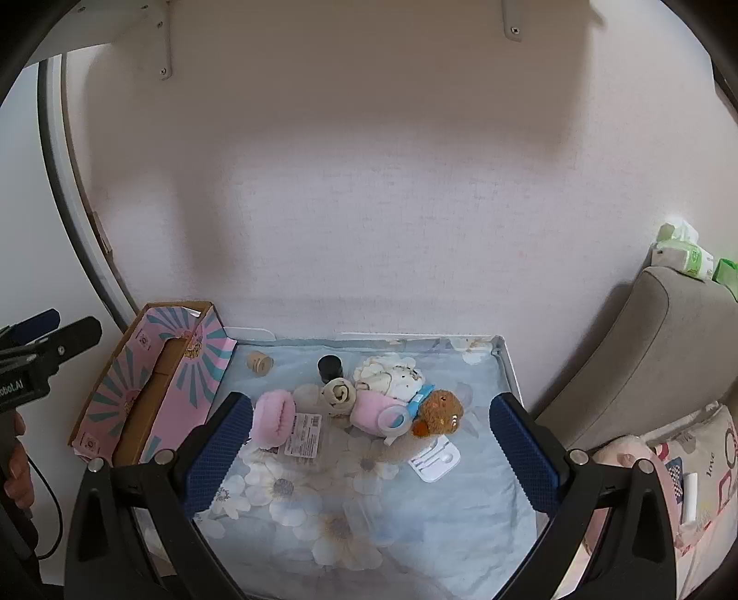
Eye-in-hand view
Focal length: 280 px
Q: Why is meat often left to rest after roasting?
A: Resting helps the meat keep its juices when it is cut.
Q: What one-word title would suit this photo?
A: Clutter
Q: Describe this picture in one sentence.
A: A robot gripper's open jaws are in front of a table with a flowery blue cover, holding a pink and teal cardboard box, a brown fuzzy toy and various small items, with a grey chair on the right.
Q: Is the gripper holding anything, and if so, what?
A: No, its jaws are open and empty.
Q: If I'm looking through this camera, how far away is the rolled beige sock located at (339,393)? Use meters. No need to be exact. Tell me briefly.
A: Close to 0.39 metres.
Q: In this picture, how far from the camera is the spot at (534,171)? Use meters. No need to be exact. Tell me briefly.
A: 0.27 metres, roughly.
Q: Find the depth of the spot at (224,312). Use meters. No need to be exact. Tell me briefly.
A: It's roughly 0.45 metres from the lens.
Q: Determine whether the black bottle located at (330,366) is positioned at a distance of less than 0.2 metres from the camera. Yes or no?
A: No
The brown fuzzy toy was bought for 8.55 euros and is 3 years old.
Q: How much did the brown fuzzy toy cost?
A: 8.55 euros
